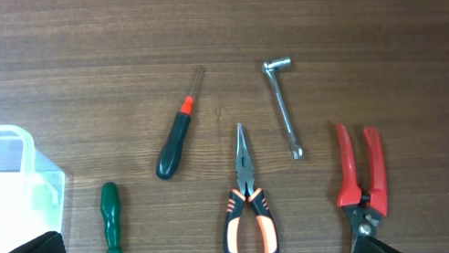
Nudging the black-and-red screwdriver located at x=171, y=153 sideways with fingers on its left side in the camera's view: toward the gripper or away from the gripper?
toward the gripper
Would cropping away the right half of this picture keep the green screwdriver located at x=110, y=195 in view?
yes
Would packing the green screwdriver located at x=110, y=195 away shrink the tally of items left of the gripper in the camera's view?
yes
